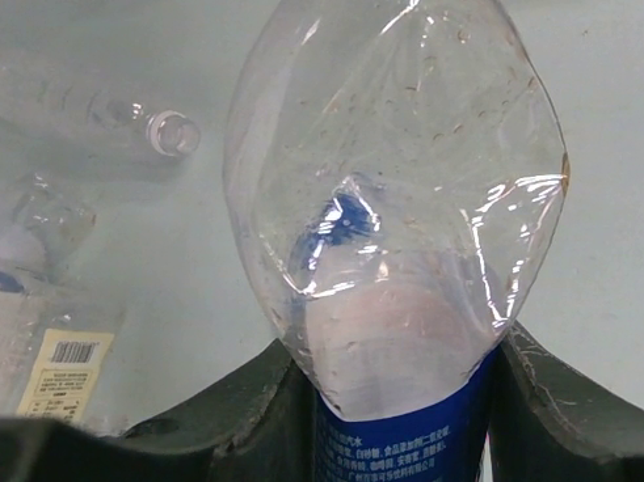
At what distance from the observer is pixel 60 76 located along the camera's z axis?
1.781ft

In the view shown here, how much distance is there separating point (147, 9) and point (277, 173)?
0.490 meters

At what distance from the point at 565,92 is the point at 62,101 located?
40.4 centimetres

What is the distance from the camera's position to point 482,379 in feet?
0.319

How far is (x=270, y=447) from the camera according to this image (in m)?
0.076

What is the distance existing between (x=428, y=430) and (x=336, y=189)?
0.043 meters

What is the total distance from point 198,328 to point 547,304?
242 millimetres

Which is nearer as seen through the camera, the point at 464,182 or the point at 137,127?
the point at 464,182

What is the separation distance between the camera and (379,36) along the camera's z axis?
8.5 centimetres

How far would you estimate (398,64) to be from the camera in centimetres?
8.6

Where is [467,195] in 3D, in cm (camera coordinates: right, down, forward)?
(2.4, -0.7, 9.0)

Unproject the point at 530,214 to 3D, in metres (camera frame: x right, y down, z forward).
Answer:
(0.036, -0.005, 0.094)

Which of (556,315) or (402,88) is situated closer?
(402,88)

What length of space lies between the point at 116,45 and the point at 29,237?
182mm

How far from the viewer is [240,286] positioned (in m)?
0.407

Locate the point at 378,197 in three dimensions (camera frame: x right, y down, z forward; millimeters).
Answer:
(9, -7, 87)

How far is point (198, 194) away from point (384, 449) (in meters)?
0.372

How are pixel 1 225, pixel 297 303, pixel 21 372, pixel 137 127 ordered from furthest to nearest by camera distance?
pixel 1 225, pixel 137 127, pixel 21 372, pixel 297 303

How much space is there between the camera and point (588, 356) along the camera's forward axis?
28.9 centimetres

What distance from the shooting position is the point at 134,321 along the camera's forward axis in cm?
44.7

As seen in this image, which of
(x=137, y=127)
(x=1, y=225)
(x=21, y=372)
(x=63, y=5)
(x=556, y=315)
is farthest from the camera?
(x=63, y=5)

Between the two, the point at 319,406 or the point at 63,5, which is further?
the point at 63,5

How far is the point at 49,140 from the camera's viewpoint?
535mm
